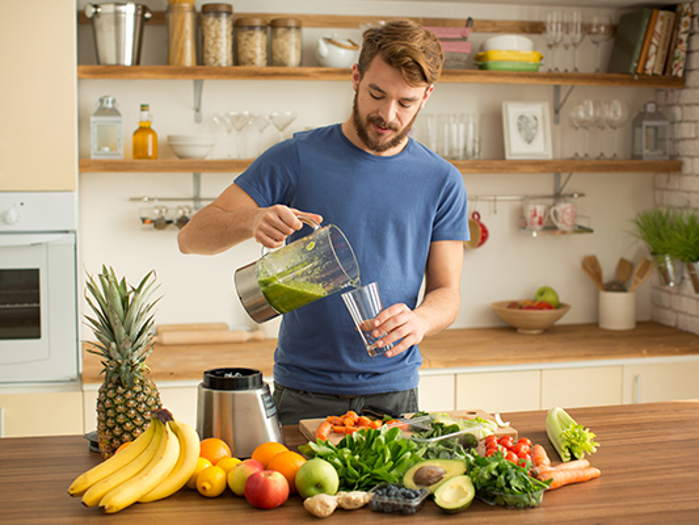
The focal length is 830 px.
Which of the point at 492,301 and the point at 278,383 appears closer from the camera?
the point at 278,383

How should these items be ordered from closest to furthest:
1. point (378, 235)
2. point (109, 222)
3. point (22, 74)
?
point (378, 235), point (22, 74), point (109, 222)

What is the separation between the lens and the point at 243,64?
3467mm

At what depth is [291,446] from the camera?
1854 mm

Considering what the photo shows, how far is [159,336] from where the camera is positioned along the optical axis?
11.8ft

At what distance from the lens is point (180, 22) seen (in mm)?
3368

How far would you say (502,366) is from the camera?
3399 millimetres

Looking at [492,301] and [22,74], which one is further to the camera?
[492,301]

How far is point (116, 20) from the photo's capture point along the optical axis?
3262mm

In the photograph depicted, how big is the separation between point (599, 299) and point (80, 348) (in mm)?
2376

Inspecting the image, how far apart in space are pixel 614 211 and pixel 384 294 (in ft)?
7.61

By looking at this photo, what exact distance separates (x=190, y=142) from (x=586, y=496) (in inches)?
92.1

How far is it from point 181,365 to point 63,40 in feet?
4.22

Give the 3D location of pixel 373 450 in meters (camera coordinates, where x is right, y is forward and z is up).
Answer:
(0.05, 1.59, -0.36)

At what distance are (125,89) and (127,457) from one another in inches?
91.8

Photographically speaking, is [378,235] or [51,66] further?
[51,66]

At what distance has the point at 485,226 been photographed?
3.96 meters

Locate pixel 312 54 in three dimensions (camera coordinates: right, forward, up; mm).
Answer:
(-163, 3701, 925)

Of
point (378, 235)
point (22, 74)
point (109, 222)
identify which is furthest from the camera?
point (109, 222)

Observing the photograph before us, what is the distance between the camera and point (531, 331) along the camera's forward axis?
3.81m

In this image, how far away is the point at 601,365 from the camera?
3.49 metres

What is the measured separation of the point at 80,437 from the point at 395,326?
0.79 metres

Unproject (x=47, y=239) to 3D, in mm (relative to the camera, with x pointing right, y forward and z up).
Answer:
(-1131, 3115, 86)
